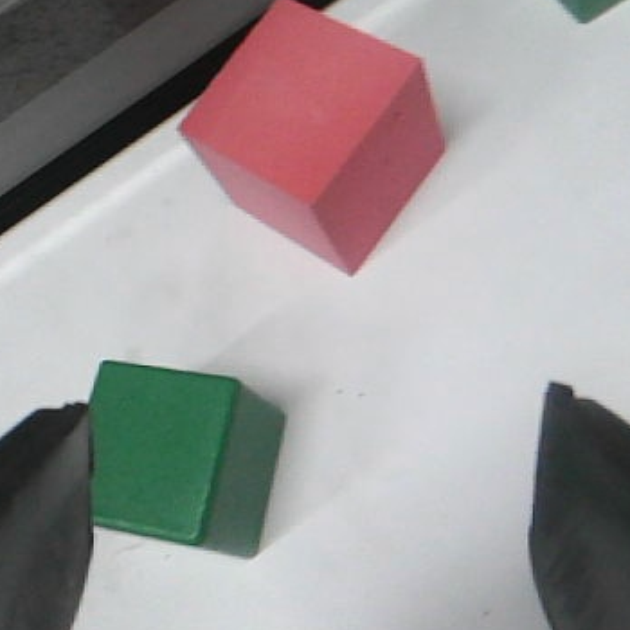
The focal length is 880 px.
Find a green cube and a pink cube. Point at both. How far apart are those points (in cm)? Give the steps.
Green cube: pixel (186, 443), depth ≈ 26.2 cm
Pink cube: pixel (314, 125), depth ≈ 28.0 cm
Offset in the image plane ≈ 10.5 cm
Depth offset = 28.0 - 26.2 = 1.8 cm
Straight-line distance = √(offset in the image plane² + depth offset²) = √(10.5² + 1.8²) = 10.7 cm
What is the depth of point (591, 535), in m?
0.10
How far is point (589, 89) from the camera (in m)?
0.32
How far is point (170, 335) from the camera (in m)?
0.34
